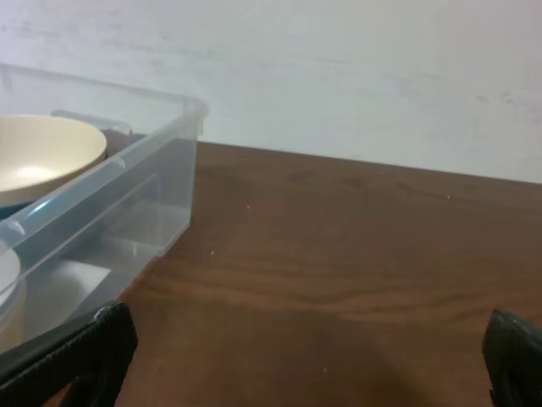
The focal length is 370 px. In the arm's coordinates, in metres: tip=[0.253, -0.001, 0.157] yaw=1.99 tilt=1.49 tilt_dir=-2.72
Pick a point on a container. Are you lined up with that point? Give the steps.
Container: pixel (85, 237)
Where the gripper would land if lowered vertically: below the picture
Gap right in the picture ~ -0.140 m
Gap up in the picture ~ 0.130 m
Picture right, in the arm's axes = (cos(yaw), sin(yaw)) = (cos(1.99), sin(1.99)) = (-0.407, 0.913)
Picture up, in the arm's axes = (-sin(yaw), cos(yaw)) = (-0.913, -0.407)
Move = gap right * picture right + gap up * picture up = -0.140 * (-0.407, 0.913) + 0.130 * (-0.913, -0.407) = (-0.062, -0.181) m
Target = tip + move = (0.253, -0.001) + (-0.062, -0.181) = (0.191, -0.182) m
Distance to move = sqrt((-0.062)**2 + (-0.181)**2) = 0.191 m
Lined up (within 0.02 m)? 0.191 >= 0.02, so no
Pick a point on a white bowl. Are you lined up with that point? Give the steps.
White bowl: pixel (15, 154)
Where the gripper would land if lowered vertically: below the picture
Gap right in the picture ~ -0.300 m
Gap up in the picture ~ 0.287 m
Picture right, in the arm's axes = (cos(yaw), sin(yaw)) = (cos(1.99), sin(1.99)) = (-0.407, 0.913)
Picture up, in the arm's axes = (-sin(yaw), cos(yaw)) = (-0.913, -0.407)
Move = gap right * picture right + gap up * picture up = -0.300 * (-0.407, 0.913) + 0.287 * (-0.913, -0.407) = (-0.140, -0.391) m
Target = tip + move = (0.253, -0.001) + (-0.140, -0.391) = (0.113, -0.392) m
Distance to move = sqrt((-0.140)**2 + (-0.391)**2) = 0.415 m
Lined up (within 0.02 m)? 0.415 >= 0.02, so no
